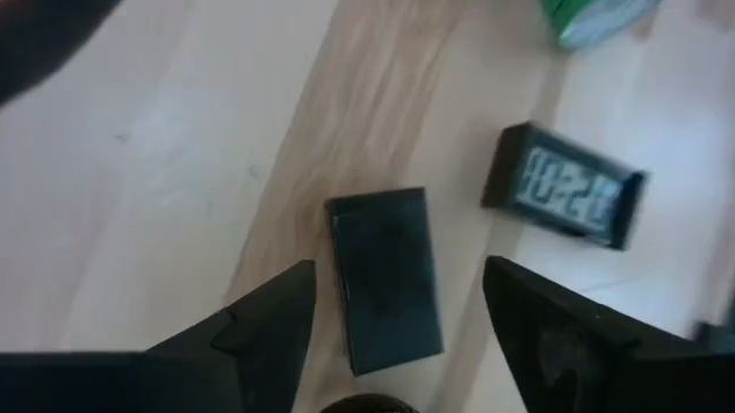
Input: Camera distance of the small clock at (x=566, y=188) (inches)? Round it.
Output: 6
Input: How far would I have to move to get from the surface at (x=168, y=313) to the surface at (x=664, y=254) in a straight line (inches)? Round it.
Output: 9
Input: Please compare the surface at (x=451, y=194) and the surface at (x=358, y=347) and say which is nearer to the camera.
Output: surface at (x=358, y=347)
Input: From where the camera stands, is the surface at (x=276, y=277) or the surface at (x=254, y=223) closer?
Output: surface at (x=276, y=277)
